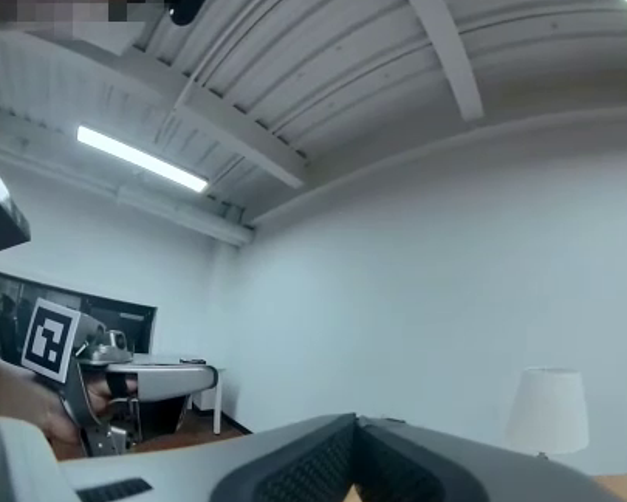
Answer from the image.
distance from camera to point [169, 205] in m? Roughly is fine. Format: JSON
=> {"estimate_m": 2.2}
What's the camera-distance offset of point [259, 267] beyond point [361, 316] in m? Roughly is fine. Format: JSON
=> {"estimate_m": 1.0}
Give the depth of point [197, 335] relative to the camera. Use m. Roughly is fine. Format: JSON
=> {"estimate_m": 2.7}
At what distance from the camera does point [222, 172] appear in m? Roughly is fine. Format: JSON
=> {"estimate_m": 2.5}
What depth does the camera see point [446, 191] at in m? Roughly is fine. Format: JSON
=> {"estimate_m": 1.2}
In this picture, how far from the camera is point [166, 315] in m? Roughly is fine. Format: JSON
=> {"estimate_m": 2.5}
